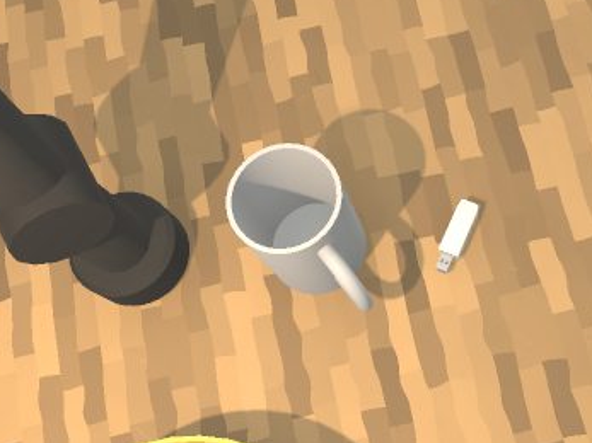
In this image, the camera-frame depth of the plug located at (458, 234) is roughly 51.7cm.
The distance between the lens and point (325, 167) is 47.3cm.
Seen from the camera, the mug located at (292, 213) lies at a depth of 55.7cm.
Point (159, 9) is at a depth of 64.2cm.
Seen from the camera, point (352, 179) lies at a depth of 56.0cm.
